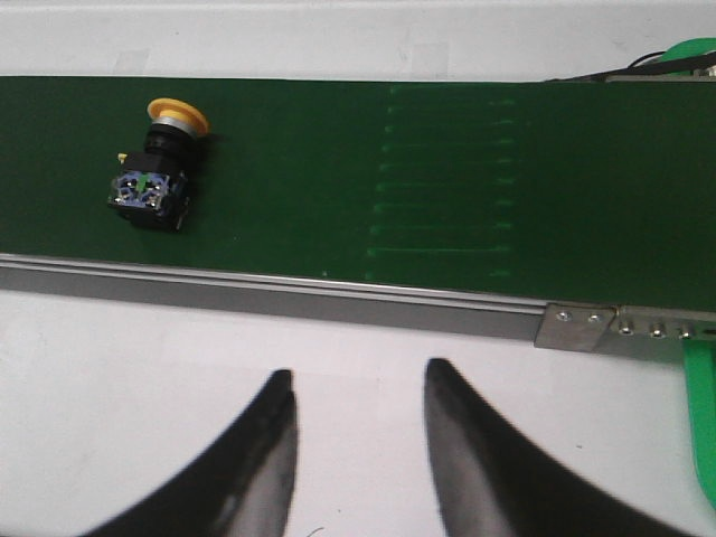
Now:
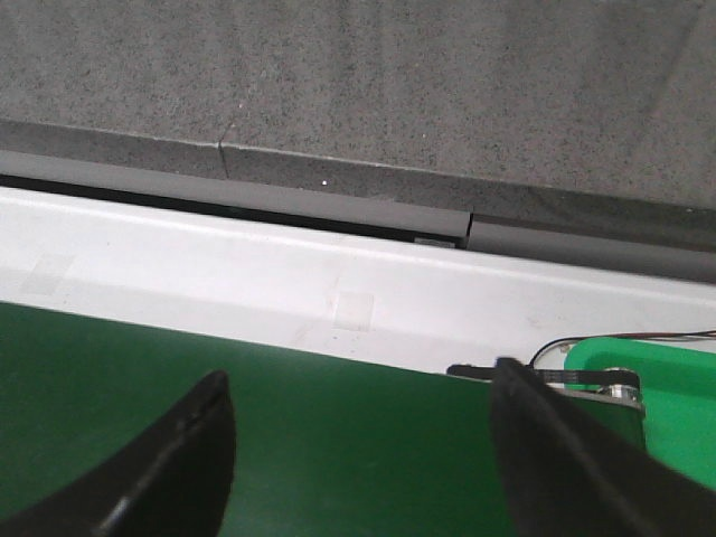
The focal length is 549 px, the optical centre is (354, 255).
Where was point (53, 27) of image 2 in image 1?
out of view
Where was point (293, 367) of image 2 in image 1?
[383, 95]
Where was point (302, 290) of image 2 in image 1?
[374, 49]
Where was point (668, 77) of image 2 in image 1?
out of view
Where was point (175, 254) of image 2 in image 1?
[242, 34]
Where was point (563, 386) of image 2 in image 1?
[657, 79]
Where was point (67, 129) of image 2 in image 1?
out of view
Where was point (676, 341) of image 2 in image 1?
out of view
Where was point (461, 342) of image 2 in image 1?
[543, 74]
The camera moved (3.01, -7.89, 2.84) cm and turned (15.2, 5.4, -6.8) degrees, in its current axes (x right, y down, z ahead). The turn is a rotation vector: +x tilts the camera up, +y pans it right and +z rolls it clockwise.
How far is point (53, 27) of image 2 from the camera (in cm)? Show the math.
Same point in image 1: out of view, so can't triangulate
Depth by eye ≈ 62.0 cm
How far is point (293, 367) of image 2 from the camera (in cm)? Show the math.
Same point in image 1: (383, 95)
Lens distortion: small
Corrected for the turn = (383, 95) rotated by (-15.2, -5.4, 6.8) degrees = (340, 246)
Parallax in y = 246 - 367 = -121 px
Pixels from centre = 246 - 255 = -9 px
Depth = (focal length · move down - pixels from centre · move ahead) / parallax = (549 · (-7.89) - (-9) · 2.84) / (-121) = (-4331.61 - (-25.56)) / (-121) = -4306.05 / (-121) = 35.6 cm
